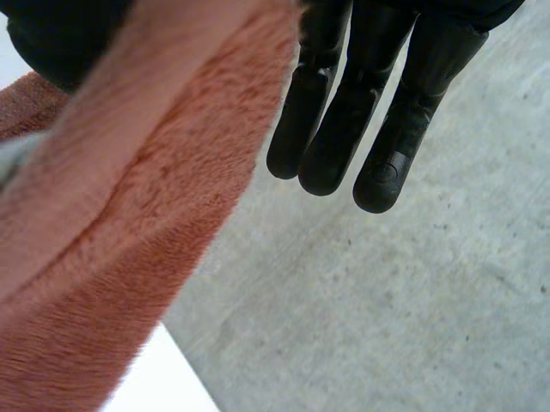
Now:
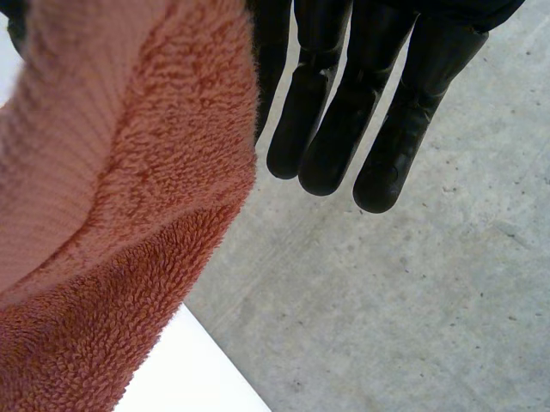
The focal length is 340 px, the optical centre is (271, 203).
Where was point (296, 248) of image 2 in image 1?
[281, 274]
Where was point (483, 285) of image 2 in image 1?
[469, 328]
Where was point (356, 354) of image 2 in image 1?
[333, 390]
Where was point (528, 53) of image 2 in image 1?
[524, 97]
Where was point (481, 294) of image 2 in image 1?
[467, 337]
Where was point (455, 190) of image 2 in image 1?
[445, 227]
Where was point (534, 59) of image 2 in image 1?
[531, 103]
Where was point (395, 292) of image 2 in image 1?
[379, 328]
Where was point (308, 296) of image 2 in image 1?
[289, 325]
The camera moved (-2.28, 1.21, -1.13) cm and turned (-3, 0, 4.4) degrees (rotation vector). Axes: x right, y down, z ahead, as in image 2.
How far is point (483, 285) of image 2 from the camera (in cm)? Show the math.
In image 1: (469, 328)
Lens distortion: small
Corrected for the turn = (469, 328) rotated by (3, 0, -4.4) degrees = (474, 293)
Shift in x = 474 - 483 = -9 px, too small to triangulate
Estimated depth ≈ 61.4 cm
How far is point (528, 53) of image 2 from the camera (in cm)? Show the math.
In image 1: (524, 97)
Lens distortion: small
Corrected for the turn = (524, 97) rotated by (3, 0, -4.4) degrees = (519, 57)
Shift in x = 519 - 528 = -9 px, too small to triangulate
Estimated depth ≈ 67.6 cm
